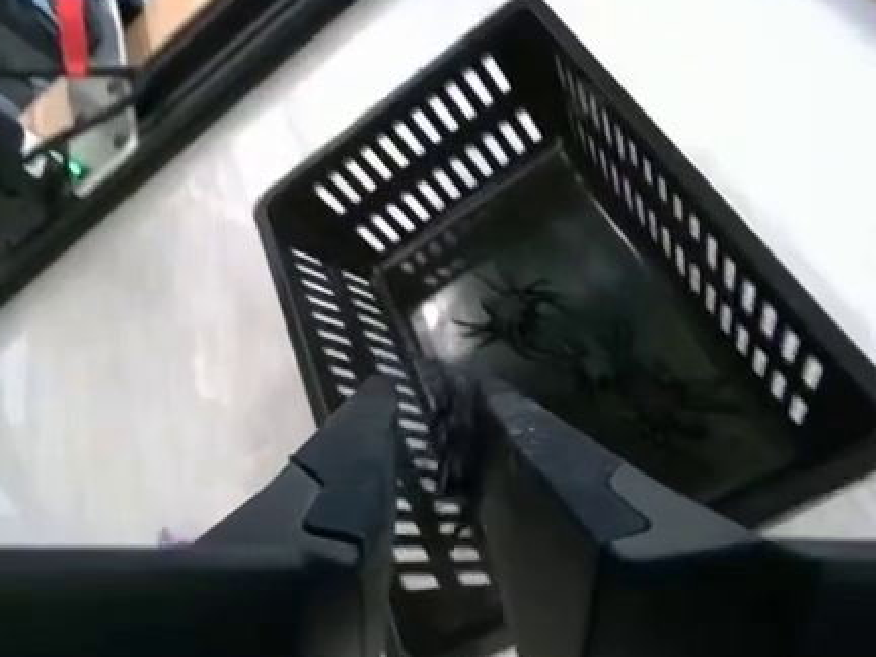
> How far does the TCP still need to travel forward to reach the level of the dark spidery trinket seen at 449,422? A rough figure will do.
9 centimetres.
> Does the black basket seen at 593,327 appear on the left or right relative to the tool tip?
Right.
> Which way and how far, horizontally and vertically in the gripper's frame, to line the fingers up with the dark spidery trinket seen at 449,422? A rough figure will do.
Right by 1 centimetre; down by 5 centimetres.
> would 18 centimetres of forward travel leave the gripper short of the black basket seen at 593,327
No.
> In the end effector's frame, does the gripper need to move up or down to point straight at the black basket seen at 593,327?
The gripper should go down.
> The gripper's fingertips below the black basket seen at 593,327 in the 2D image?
Yes.
